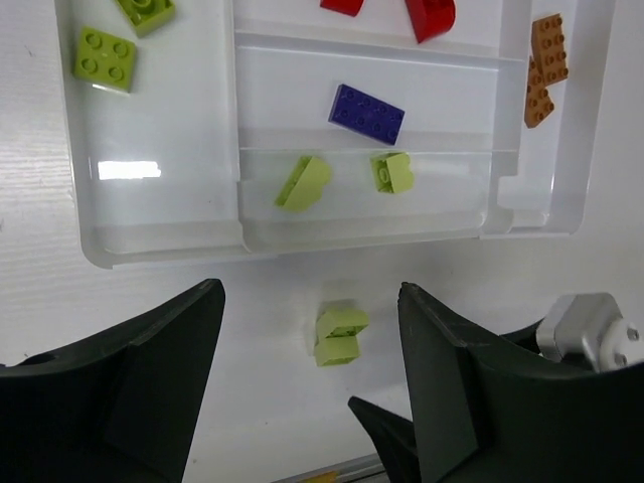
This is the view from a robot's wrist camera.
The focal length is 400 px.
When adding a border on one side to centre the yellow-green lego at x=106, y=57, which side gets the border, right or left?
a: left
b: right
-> a: left
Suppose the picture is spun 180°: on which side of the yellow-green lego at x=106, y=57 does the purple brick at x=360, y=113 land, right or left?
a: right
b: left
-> b: left
